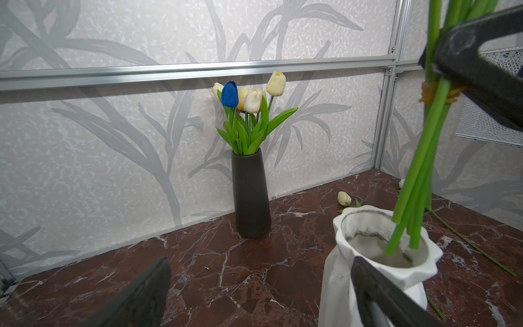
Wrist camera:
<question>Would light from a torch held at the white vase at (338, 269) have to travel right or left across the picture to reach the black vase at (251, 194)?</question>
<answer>Left</answer>
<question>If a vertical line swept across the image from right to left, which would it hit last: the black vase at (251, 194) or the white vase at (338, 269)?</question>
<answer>The black vase</answer>
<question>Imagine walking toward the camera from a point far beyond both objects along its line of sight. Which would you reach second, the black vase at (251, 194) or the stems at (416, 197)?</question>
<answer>The stems</answer>
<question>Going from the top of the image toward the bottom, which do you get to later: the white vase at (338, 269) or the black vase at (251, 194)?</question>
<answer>The white vase</answer>
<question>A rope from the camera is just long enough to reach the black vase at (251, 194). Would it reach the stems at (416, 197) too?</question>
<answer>Yes</answer>
